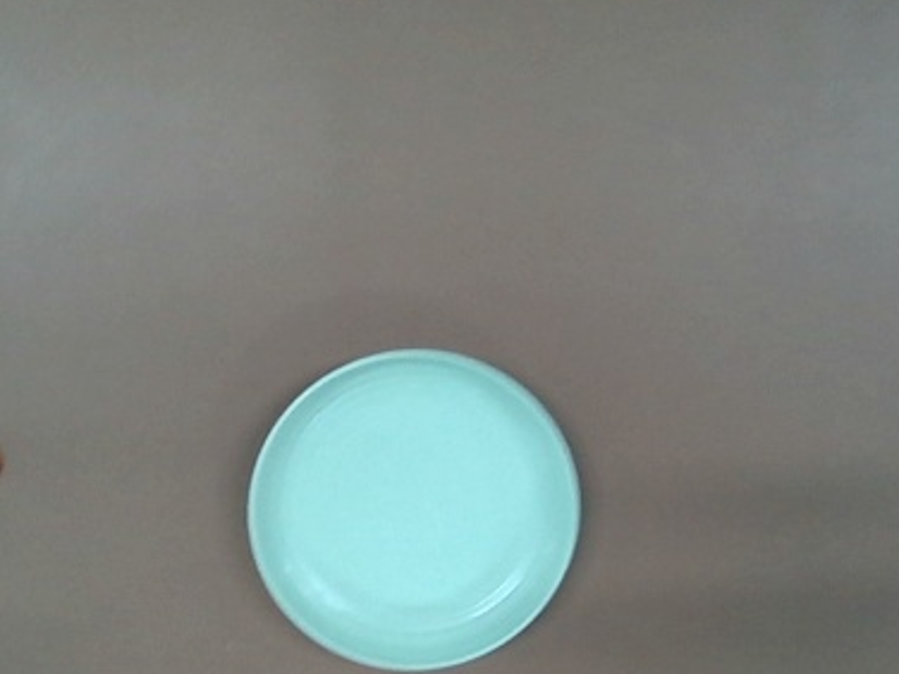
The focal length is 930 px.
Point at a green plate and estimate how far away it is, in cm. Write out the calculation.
Location: (414, 476)
Edges: (249, 511), (577, 511)
Size in pixels = 577 - 249 = 328 px
Actual size: about 19.8 cm
Depth = focal length * actual size / size in pixels = 930 * 19.8 / 328 = 56.1 cm
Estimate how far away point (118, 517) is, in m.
0.584
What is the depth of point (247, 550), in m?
0.589
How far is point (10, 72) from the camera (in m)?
0.529
